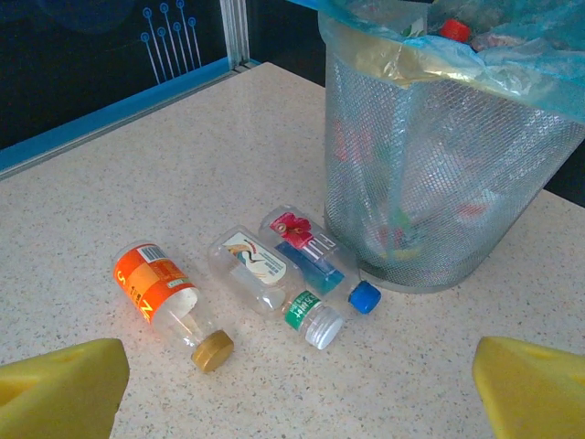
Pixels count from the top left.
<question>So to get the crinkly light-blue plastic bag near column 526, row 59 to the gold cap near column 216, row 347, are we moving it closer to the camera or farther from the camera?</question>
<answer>Farther</answer>
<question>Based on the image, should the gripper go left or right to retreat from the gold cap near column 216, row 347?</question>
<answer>Right</answer>
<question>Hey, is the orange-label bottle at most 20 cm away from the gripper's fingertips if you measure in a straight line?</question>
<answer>No</answer>
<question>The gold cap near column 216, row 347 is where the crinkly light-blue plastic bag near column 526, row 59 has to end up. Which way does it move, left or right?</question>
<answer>Left</answer>
